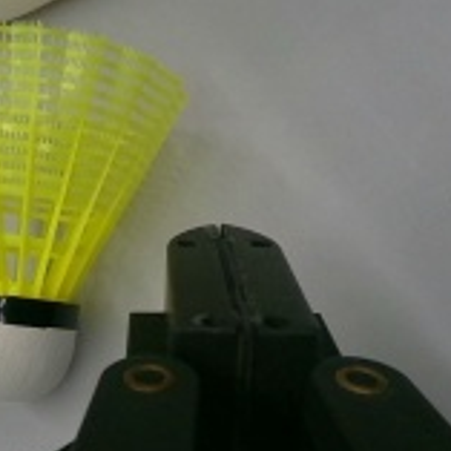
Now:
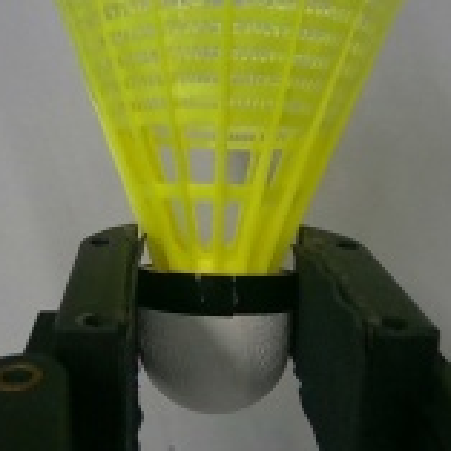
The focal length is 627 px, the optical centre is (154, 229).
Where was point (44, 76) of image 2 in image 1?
out of view
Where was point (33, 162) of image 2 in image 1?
out of view
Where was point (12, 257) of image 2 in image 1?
out of view
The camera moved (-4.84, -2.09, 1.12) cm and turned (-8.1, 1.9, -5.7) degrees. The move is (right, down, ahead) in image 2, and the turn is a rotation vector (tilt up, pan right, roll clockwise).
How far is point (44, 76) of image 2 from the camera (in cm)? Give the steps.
Same point in image 1: out of view, so can't triangulate
Depth ≈ 18.7 cm
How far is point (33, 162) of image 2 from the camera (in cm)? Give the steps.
Same point in image 1: out of view, so can't triangulate
Depth ≈ 17.8 cm
